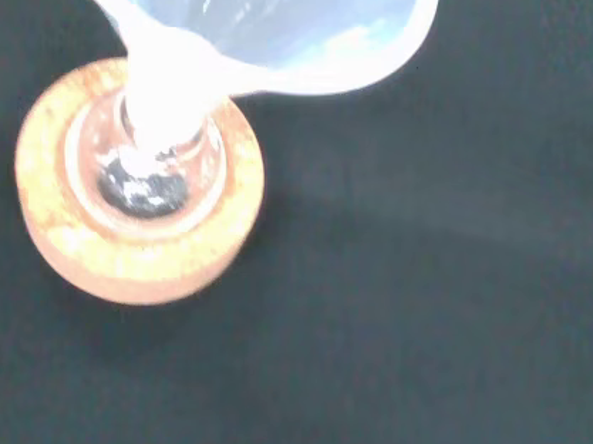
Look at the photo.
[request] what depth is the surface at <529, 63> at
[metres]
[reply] about 0.380 m
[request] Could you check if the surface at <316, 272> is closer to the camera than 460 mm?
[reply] yes
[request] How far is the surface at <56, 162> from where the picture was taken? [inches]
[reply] about 11.3 in
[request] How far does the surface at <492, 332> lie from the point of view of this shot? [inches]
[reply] about 13.3 in
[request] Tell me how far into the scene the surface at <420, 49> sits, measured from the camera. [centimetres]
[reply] about 36.9 cm
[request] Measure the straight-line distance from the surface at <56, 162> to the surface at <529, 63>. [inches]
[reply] about 8.2 in
